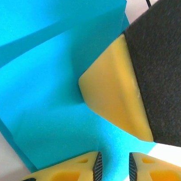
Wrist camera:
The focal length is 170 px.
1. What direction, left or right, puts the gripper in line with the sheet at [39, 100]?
left
